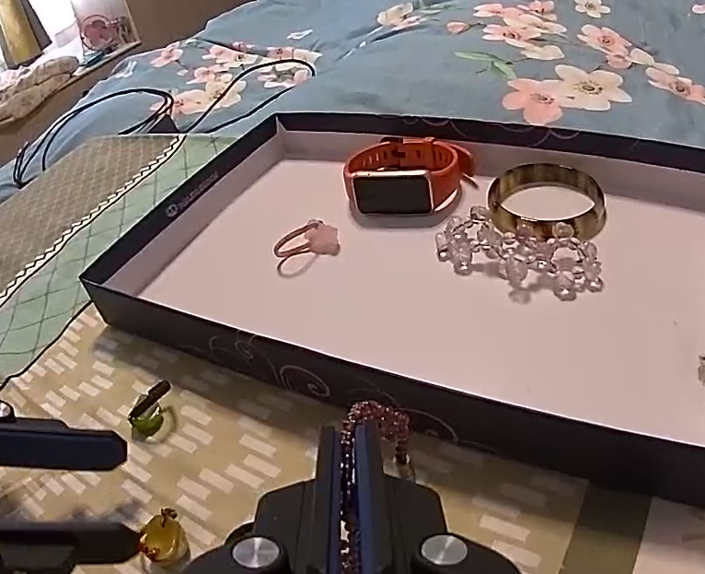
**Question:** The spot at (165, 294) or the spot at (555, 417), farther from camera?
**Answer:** the spot at (165, 294)

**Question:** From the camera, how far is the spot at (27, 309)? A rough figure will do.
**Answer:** 32 cm

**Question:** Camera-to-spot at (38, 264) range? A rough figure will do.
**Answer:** 36 cm

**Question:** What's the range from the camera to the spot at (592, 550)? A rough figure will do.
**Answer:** 15 cm

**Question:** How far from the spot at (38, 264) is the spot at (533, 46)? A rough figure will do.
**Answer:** 57 cm

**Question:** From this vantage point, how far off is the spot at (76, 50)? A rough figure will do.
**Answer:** 225 cm

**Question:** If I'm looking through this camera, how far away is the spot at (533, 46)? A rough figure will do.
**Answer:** 61 cm

